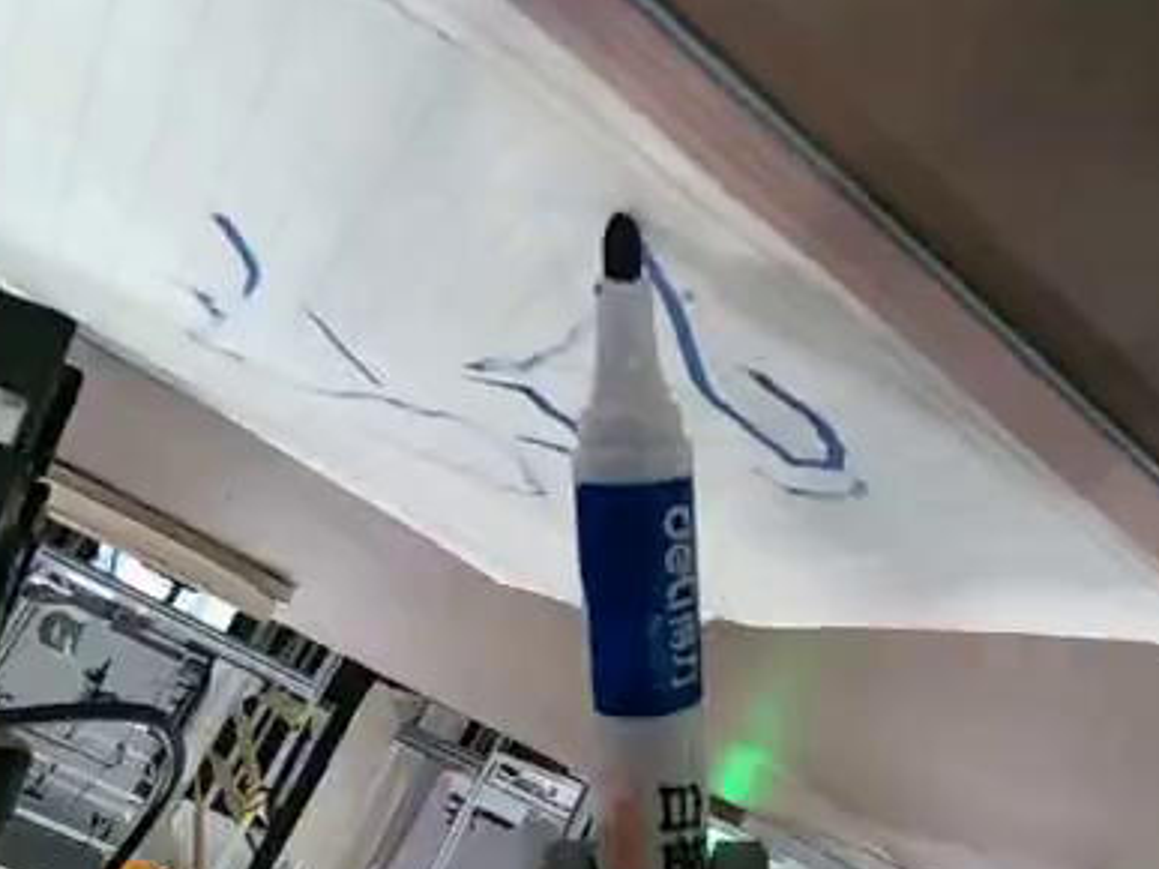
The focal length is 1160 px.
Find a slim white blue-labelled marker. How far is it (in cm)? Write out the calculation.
Position in the image: (636, 453)
Opposite edges: (595, 706), (700, 700)
Apparent size = sqrt((700 - 595)^2 + (706 - 700)^2) = 105 px
Actual size: about 1.2 cm
Distance = focal length * actual size / apparent size = 1160 * 1.2 / 105 = 13.3 cm
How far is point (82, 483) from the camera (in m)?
0.73
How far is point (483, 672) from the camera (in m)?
0.80
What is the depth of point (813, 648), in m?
0.32
